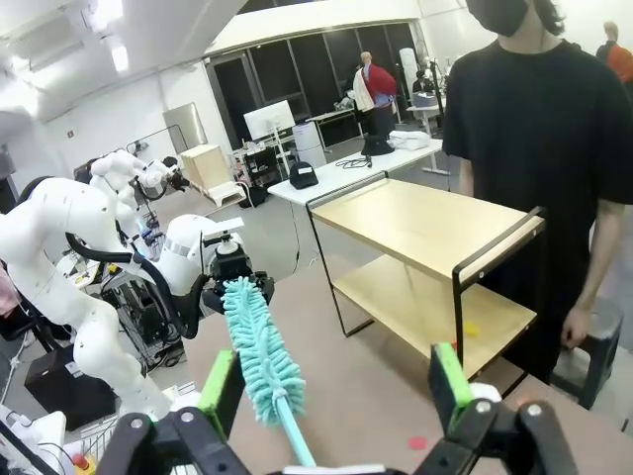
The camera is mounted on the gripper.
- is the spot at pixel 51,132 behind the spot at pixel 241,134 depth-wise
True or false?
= false
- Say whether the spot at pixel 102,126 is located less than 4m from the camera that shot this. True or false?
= false
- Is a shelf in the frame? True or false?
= true
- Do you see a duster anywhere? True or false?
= true
